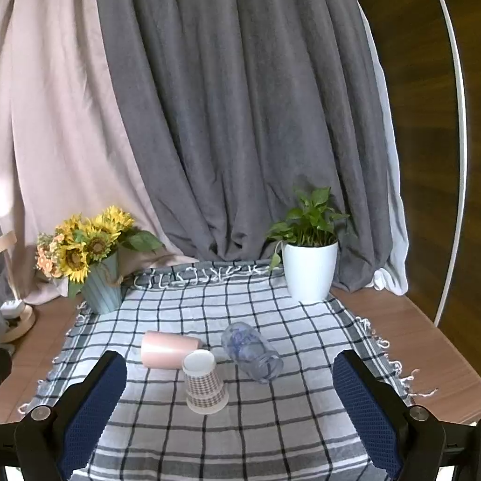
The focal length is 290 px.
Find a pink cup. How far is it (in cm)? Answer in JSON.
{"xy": [169, 350], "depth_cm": 50.9}
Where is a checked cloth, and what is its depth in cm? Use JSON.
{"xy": [248, 426], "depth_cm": 40.2}
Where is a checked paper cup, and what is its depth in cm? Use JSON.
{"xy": [205, 382], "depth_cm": 41.2}
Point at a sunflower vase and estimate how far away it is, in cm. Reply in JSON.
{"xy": [94, 258], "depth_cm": 60.9}
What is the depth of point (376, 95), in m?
0.545
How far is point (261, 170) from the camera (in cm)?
72.0
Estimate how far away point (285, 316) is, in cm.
66.1
